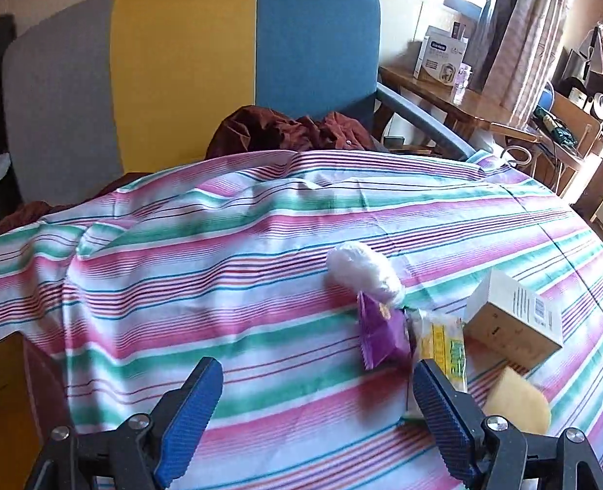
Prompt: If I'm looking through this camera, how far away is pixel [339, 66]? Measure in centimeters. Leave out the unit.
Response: 74.8

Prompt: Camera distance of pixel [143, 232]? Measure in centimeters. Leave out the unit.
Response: 27.5

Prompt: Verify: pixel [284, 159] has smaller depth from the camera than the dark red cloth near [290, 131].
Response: yep

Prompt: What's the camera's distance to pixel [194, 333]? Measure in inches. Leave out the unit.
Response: 8.5

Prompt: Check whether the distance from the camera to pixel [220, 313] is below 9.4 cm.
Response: nope

